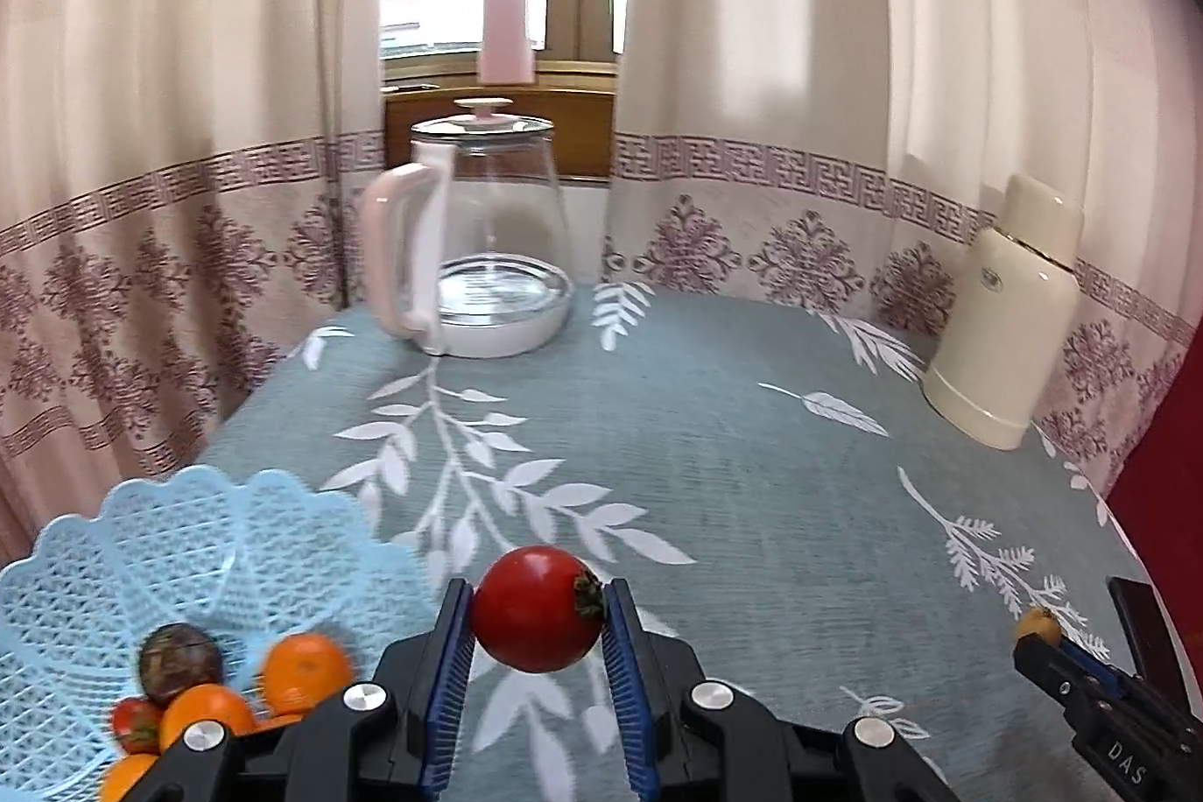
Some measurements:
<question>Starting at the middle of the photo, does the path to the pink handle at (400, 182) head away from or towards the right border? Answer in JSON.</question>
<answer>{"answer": "away from"}</answer>
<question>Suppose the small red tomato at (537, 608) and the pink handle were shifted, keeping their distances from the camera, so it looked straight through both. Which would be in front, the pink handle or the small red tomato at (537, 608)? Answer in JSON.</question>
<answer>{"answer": "the small red tomato"}</answer>
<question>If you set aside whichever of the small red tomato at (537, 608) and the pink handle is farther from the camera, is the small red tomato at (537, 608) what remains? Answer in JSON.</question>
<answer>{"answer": "yes"}</answer>
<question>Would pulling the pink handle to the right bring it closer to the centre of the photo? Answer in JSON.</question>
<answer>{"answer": "yes"}</answer>
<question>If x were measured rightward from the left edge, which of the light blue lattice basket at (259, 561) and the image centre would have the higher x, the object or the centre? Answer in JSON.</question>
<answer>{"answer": "the centre"}</answer>
